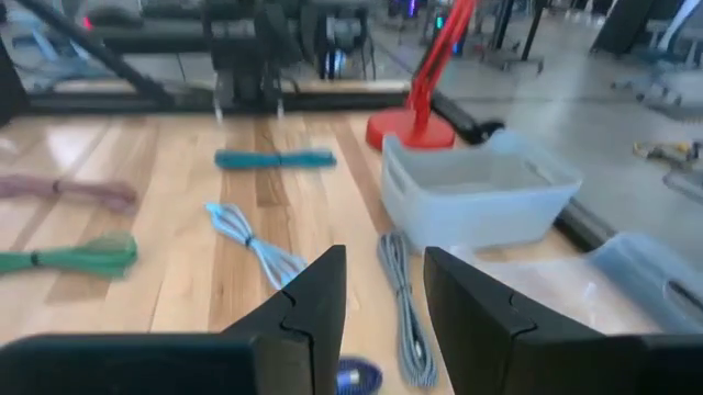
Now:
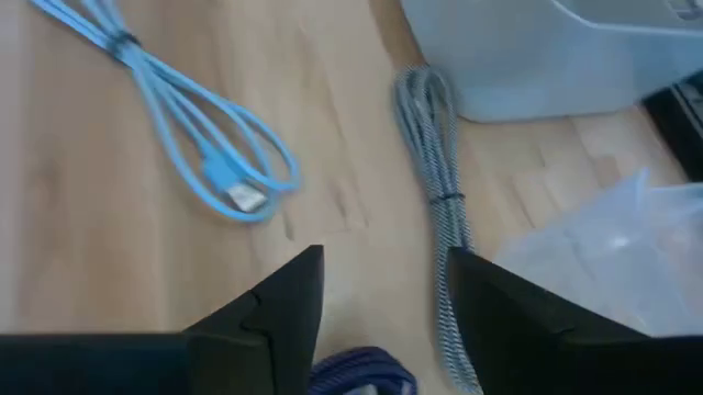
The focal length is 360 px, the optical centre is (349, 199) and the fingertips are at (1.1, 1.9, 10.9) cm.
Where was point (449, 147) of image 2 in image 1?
[404, 266]
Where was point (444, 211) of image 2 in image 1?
[401, 296]
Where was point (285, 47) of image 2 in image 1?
[321, 232]
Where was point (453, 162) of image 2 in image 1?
[405, 273]
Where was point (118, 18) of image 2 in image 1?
[248, 227]
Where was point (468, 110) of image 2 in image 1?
[419, 249]
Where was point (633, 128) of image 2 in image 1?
[552, 245]
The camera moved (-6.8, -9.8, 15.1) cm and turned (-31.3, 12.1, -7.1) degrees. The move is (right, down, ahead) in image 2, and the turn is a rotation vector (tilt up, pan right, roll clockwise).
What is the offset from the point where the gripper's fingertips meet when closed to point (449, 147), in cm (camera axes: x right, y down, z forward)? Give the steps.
In image 1: (404, 266)
Lens distortion: small
With the camera's turn undone = (404, 266) rotated by (31.3, -12.1, 7.1) degrees = (330, 64)
Parallax in x = 330 - 449 = -119 px
Pixels from centre = 330 - 349 = -19 px
Depth = (focal length * move right - pixels from centre * move ahead) / parallax = (360 * (-6.8) - (-19) * 15.1) / (-119) = (-2448 - (-286.9)) / (-119) = -2161.1 / (-119) = 18.2 cm
Right of the camera = (x - centre x) * depth / focal length = (449 - 349) * 18.2 / 360 = 5.1 cm
Down from the camera = (y - centre y) * depth / focal length = (147 - 199) * 18.2 / 360 = -2.6 cm
Offset = (right, down, depth) - fingertips = (5.1, -2.6, 18.2) - (1.1, 1.9, 10.9) = (4.0, -4.5, 7.3) cm
Between the fingers? no
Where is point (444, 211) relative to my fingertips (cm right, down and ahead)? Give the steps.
In image 1: (401, 296)
Lens distortion: small
With the camera's turn undone = (401, 296) rotated by (31.3, -12.1, 7.1) degrees = (323, 95)
Parallax in x = 323 - 444 = -121 px
Pixels from centre = 323 - 349 = -26 px
Depth = (focal length * move right - pixels from centre * move ahead) / parallax = (360 * (-6.8) - (-26) * 15.1) / (-121) = (-2448 - (-392.6)) / (-121) = -2055.4 / (-121) = 17.0 cm
Right of the camera = (x - centre x) * depth / focal length = (444 - 349) * 17.0 / 360 = 4.5 cm
Down from the camera = (y - centre y) * depth / focal length = (211 - 199) * 17.0 / 360 = 0.6 cm
Offset = (right, down, depth) - fingertips = (4.5, 0.6, 17.0) - (1.1, 1.9, 10.9) = (3.4, -1.3, 6.1) cm
Between the fingers? no
